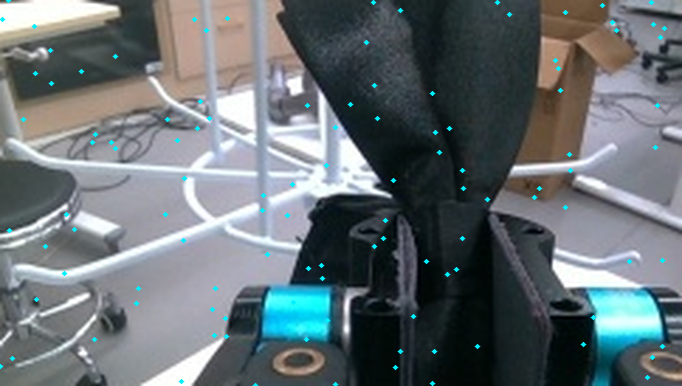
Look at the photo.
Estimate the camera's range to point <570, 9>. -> 6.5ft
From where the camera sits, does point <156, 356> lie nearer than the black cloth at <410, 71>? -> No
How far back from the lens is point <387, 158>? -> 0.3ft
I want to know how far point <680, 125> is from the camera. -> 8.9ft
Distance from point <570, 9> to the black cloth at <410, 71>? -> 6.9ft
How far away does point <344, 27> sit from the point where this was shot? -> 0.3ft
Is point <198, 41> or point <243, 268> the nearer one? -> Point <243, 268>
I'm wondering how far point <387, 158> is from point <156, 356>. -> 4.5ft
